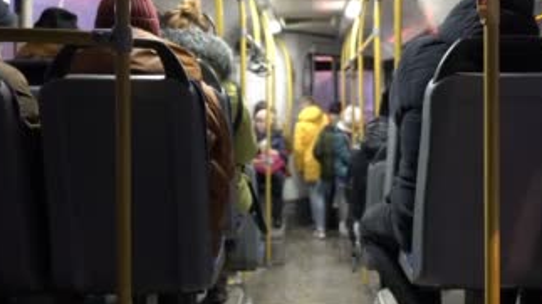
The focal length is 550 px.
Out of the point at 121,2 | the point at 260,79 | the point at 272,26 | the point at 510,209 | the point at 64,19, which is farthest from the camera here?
the point at 260,79

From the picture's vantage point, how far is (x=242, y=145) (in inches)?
105

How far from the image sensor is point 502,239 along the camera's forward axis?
5.54 feet

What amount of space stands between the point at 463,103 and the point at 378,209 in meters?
0.92

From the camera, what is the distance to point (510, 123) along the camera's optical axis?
162cm

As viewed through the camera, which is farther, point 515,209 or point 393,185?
point 393,185

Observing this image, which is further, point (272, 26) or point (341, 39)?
point (341, 39)

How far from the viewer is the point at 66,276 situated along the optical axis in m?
1.78

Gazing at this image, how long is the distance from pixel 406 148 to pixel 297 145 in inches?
193

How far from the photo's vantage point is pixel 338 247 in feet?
17.9

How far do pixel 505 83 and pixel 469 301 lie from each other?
2.79 ft

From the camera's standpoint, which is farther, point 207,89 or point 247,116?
point 247,116

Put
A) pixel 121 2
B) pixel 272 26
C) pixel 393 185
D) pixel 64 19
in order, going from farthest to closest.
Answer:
pixel 272 26 → pixel 64 19 → pixel 393 185 → pixel 121 2

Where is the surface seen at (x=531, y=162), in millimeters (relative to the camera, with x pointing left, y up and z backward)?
(-806, -32, -1640)

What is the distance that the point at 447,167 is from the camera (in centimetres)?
166

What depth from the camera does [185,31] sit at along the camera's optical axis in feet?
8.28

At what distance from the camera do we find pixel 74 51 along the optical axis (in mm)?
1714

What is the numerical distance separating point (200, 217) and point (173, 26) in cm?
129

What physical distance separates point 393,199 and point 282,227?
3630 mm

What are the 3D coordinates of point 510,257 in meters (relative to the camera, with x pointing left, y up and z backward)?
(-0.76, -0.34, -1.69)

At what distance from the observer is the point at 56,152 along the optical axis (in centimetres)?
169

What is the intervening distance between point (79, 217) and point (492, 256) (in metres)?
1.20

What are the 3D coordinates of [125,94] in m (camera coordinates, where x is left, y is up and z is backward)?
(0.37, 0.15, -1.45)
